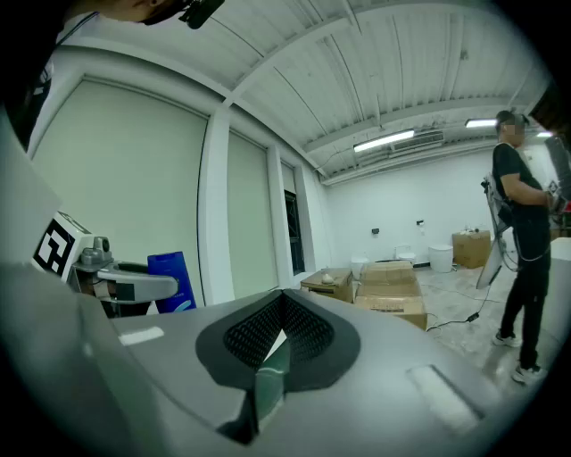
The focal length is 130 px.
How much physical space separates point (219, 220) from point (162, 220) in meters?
0.47

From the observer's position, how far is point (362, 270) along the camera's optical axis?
4.062ft

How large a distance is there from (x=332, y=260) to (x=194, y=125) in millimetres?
3374

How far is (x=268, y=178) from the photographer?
6.367 feet

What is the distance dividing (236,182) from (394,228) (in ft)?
10.82

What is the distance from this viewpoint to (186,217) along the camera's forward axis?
39.96 inches

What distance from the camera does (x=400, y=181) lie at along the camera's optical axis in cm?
248.8

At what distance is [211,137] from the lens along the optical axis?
1.09 metres

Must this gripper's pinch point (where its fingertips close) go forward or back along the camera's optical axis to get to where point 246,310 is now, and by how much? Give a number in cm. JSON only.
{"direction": "back", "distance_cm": 3.1}

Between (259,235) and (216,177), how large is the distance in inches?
32.41

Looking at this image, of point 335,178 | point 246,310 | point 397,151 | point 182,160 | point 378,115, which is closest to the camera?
point 246,310

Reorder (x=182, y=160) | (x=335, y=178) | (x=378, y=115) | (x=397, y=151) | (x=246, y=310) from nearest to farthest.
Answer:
(x=246, y=310) < (x=182, y=160) < (x=378, y=115) < (x=397, y=151) < (x=335, y=178)

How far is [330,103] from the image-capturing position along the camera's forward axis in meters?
1.49

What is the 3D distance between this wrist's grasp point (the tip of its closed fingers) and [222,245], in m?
1.08

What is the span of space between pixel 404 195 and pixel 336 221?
176.3 cm

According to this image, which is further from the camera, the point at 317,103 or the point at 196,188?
the point at 317,103

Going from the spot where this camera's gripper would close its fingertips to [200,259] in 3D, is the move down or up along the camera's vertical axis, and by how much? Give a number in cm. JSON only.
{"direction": "down", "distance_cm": 22.9}

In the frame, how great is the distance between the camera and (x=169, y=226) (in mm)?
895

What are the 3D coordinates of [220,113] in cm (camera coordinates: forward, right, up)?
(118.2, -72.0, 127.1)

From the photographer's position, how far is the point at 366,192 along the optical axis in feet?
9.78

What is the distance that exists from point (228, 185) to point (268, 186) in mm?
650

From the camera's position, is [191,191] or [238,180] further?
[238,180]

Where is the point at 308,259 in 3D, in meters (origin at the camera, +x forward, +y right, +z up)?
(2.391, 0.430, -0.602)

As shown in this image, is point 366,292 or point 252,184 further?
point 252,184

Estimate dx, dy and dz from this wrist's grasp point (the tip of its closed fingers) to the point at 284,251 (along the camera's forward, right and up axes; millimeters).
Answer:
(1631, 2, -274)

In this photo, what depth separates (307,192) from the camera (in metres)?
2.54

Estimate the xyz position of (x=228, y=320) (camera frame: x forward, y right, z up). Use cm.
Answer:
(6.2, -3.1, -5.2)
